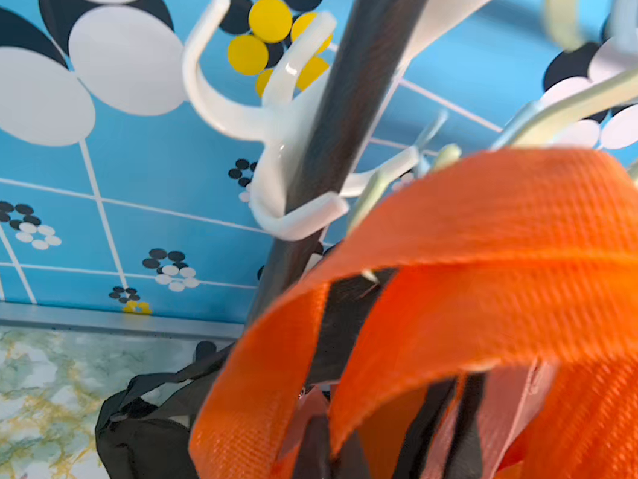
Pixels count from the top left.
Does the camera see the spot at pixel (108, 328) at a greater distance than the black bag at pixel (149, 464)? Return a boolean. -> True
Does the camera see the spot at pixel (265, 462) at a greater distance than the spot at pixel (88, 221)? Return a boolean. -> False
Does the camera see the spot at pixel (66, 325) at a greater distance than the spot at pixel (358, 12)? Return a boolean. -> True
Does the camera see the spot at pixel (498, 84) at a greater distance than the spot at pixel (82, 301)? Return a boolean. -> False
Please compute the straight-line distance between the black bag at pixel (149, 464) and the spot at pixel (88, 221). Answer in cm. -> ~24.3 centimeters.
